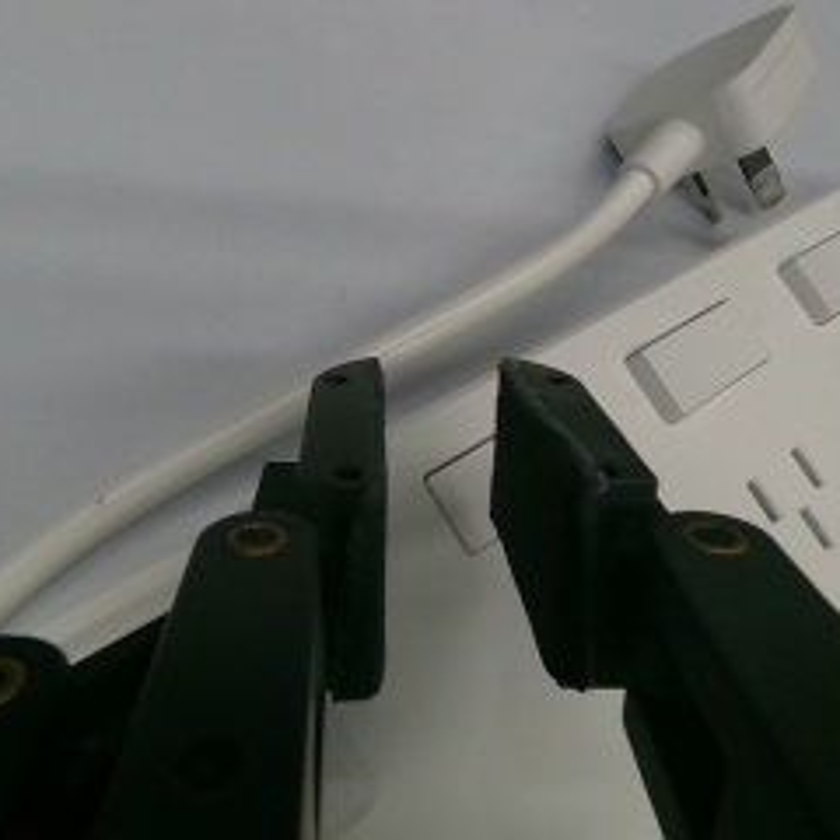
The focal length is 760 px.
- I need the width of the switch at (x=694, y=355). Give it in m. Leave out the unit.
= 0.014
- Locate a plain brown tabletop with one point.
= not in this picture
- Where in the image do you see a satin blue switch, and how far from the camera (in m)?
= satin blue switch not visible
